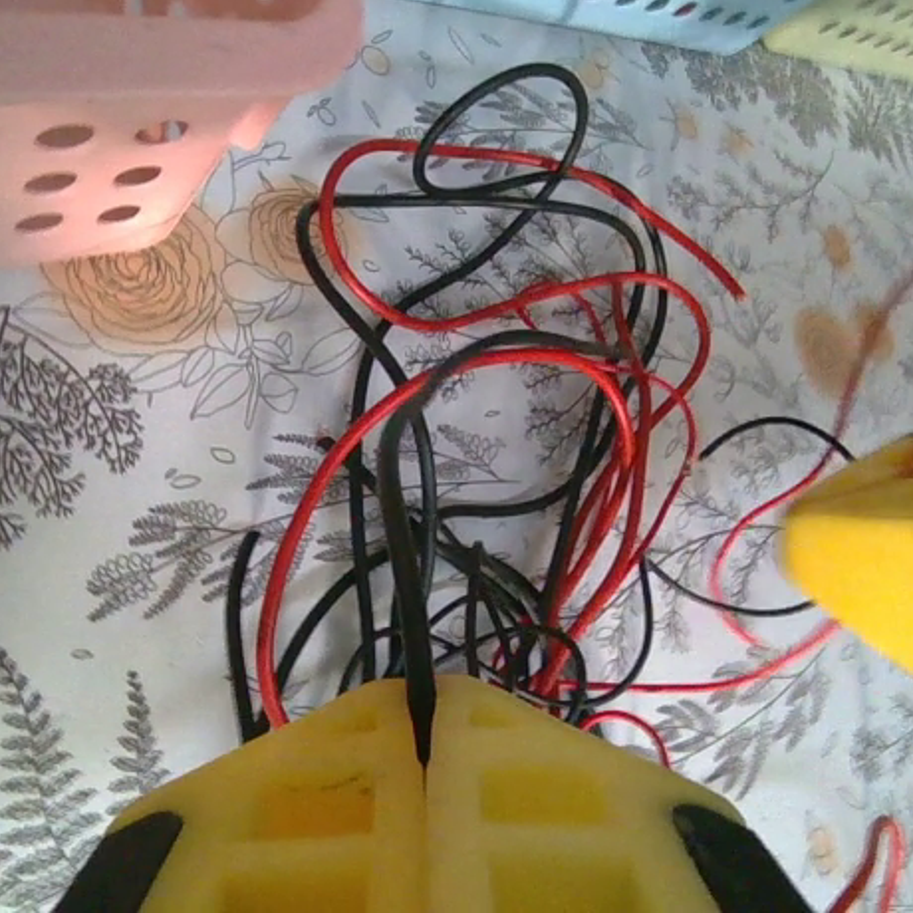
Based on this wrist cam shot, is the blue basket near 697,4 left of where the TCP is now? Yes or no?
no

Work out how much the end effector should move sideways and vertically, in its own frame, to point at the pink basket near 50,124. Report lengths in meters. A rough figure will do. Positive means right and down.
-0.05, -0.06

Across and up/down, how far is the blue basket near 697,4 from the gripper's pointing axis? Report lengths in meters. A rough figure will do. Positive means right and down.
0.10, -0.09

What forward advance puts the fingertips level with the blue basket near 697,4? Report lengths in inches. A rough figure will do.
9

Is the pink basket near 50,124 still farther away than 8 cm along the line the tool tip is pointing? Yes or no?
no

